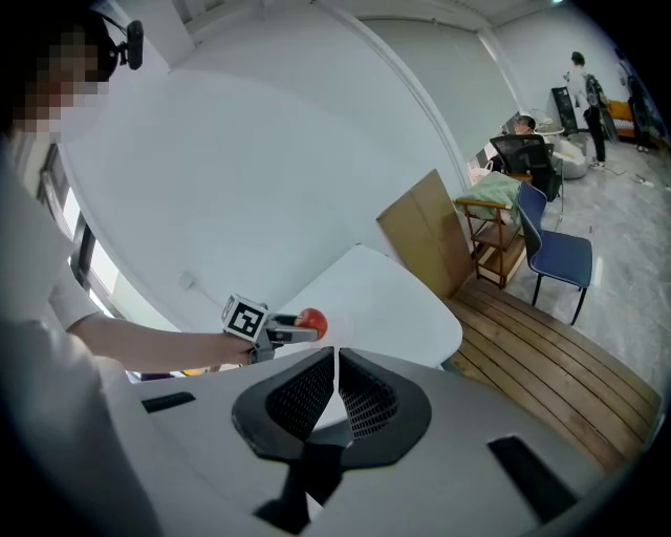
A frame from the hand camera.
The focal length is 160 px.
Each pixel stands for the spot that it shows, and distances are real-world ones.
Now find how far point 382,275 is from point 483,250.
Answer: approx 143.5 cm
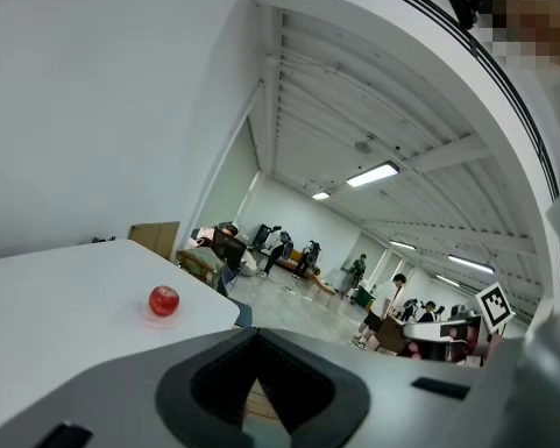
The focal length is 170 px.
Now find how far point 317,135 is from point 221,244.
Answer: approx 222.6 cm
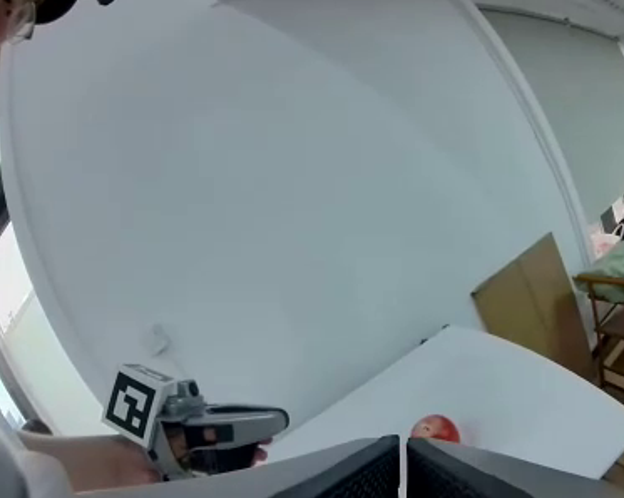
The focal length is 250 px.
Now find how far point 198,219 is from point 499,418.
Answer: approx 96.8 cm
